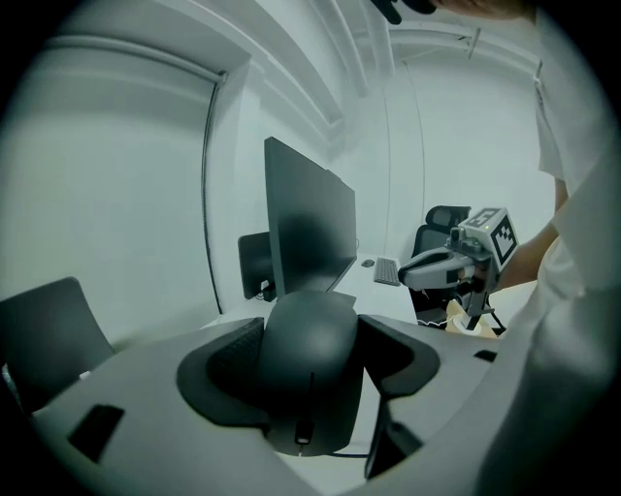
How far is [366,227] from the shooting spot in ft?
4.322

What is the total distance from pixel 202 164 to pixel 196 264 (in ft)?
1.463

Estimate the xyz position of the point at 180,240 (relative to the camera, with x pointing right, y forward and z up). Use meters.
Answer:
(-0.534, 0.478, 0.022)

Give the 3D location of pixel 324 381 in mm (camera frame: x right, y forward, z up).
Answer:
(8, 75, -89)

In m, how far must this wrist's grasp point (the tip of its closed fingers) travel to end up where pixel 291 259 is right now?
0.132

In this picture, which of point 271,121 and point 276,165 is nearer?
point 276,165

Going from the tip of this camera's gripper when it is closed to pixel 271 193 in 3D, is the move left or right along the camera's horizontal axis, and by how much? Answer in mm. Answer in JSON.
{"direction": "left", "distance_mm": 65}

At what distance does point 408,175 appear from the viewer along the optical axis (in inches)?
42.50

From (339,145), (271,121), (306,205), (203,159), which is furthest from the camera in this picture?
(339,145)

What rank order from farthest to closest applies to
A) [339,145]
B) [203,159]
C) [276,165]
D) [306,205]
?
[339,145] > [203,159] > [306,205] > [276,165]

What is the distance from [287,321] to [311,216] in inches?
8.75

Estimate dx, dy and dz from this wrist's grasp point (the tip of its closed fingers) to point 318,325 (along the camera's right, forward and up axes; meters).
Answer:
(-0.004, -0.016, -0.001)

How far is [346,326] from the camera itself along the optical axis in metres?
0.098

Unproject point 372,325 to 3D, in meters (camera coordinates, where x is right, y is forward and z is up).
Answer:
(0.042, 0.091, -0.056)

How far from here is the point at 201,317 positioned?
1.885 feet

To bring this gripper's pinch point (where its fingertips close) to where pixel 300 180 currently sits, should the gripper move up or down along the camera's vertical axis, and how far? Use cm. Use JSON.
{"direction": "up", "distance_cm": 16.9}

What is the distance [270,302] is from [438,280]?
1.661 feet

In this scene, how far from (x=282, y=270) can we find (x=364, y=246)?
49.68 inches

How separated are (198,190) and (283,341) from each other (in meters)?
0.702

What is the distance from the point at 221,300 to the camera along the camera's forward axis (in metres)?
0.659

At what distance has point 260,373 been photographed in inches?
3.24

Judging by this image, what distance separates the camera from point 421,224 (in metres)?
1.099

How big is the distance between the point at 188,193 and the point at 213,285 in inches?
17.46

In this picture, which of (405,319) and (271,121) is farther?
(271,121)

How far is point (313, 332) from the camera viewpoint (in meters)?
0.090

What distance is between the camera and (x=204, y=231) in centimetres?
56.7

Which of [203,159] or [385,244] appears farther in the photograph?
[385,244]
